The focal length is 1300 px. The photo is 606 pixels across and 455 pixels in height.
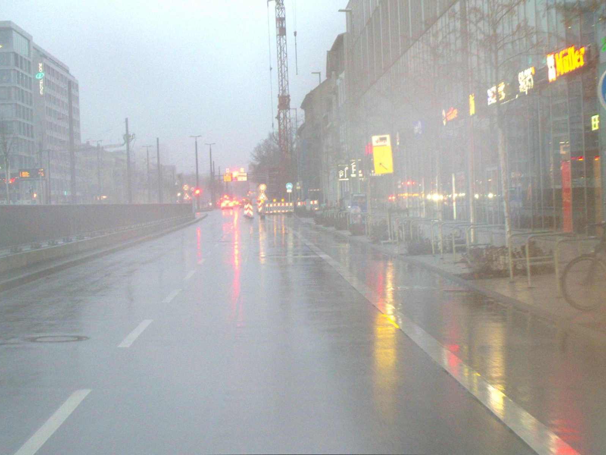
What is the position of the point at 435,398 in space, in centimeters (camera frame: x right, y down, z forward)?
(431, 552, 4213)

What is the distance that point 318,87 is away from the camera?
42.4 metres

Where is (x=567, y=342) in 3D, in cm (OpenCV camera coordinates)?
(284, 122, 1392)

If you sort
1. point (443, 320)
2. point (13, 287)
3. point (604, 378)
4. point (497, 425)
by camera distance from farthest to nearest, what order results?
point (443, 320) > point (13, 287) > point (604, 378) > point (497, 425)

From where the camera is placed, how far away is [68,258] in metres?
31.5

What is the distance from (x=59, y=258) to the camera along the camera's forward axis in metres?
30.4

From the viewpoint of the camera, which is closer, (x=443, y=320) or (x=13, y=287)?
(x=13, y=287)

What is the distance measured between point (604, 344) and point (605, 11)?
3516mm

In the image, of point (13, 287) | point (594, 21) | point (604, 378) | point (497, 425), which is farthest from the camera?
point (13, 287)

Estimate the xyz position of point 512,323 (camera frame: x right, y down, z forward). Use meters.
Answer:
(2.26, 1.03, 14.01)

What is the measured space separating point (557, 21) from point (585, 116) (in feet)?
3.45

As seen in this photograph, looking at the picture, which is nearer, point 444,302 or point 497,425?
point 497,425

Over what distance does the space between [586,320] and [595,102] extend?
3.72m

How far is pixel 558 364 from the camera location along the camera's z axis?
13.9 metres

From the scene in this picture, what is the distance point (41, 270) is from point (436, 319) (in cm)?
1788

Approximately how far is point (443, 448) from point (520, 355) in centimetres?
2841

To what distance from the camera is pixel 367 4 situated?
41920 millimetres

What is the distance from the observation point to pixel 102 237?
3999 cm

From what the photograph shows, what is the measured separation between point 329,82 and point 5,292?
22.0m

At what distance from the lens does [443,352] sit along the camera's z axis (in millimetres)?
42136

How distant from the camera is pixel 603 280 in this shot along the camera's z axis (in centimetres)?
1391

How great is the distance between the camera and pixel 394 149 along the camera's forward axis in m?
42.4

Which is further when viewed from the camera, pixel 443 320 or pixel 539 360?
pixel 443 320
